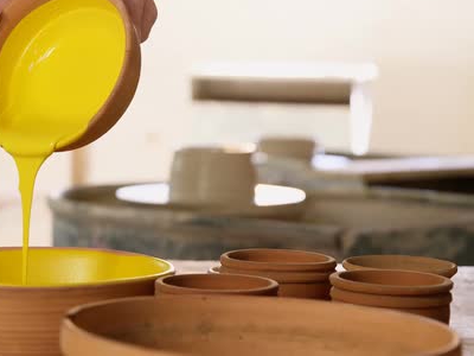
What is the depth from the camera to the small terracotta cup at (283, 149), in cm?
346.9
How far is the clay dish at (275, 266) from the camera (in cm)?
136.7
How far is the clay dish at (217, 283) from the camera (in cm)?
127.4
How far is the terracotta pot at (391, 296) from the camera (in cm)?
129.1
